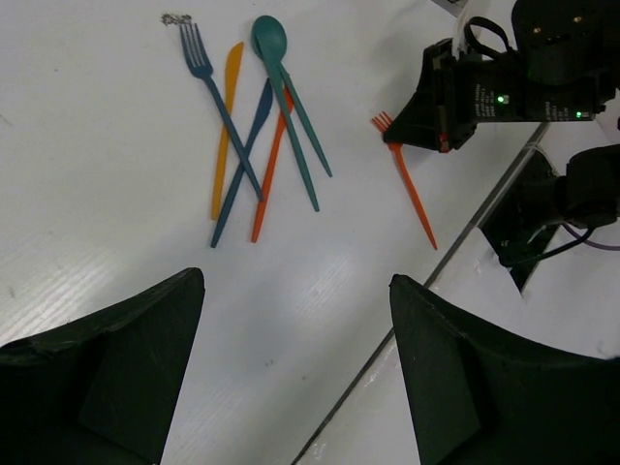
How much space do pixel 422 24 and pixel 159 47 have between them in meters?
0.36

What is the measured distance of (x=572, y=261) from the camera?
0.60 meters

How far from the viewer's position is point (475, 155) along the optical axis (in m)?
0.53

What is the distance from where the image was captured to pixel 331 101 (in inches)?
16.93

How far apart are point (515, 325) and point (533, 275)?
0.08m

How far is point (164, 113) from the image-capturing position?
0.34 m

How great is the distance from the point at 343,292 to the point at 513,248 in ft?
0.90

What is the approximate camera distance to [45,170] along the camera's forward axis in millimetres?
296

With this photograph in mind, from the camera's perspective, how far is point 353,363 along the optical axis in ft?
1.30

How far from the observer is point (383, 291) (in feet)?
1.40

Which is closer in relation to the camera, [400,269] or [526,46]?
[526,46]

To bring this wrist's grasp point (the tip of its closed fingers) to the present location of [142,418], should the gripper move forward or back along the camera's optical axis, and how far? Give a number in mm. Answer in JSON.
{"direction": "back", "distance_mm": 50}

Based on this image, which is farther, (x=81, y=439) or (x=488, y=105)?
(x=488, y=105)

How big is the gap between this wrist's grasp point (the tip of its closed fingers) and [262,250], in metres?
0.22

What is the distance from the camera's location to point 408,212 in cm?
45.7

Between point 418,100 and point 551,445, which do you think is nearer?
point 551,445

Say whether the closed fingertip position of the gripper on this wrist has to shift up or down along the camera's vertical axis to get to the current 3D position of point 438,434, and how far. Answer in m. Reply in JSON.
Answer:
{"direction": "down", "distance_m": 0.030}

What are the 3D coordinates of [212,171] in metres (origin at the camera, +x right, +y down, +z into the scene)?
(-0.091, -0.060, 0.356)

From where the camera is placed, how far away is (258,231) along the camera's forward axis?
365 millimetres

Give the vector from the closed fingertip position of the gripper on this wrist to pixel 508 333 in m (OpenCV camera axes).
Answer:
(0.050, 0.005, -0.066)

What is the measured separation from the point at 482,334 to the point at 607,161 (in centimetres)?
46.9

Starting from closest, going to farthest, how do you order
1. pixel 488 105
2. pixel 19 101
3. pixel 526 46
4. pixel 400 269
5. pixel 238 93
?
pixel 526 46 < pixel 19 101 < pixel 488 105 < pixel 238 93 < pixel 400 269

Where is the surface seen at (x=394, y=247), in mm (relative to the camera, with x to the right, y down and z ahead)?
(98, 13, 441)

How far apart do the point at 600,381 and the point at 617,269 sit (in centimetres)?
79.3

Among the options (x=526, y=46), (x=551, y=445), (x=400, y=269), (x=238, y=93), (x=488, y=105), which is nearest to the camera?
(x=551, y=445)

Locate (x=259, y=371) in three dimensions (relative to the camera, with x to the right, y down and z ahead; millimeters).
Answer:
(-47, 125, 350)

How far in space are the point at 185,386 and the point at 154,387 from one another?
0.24 meters
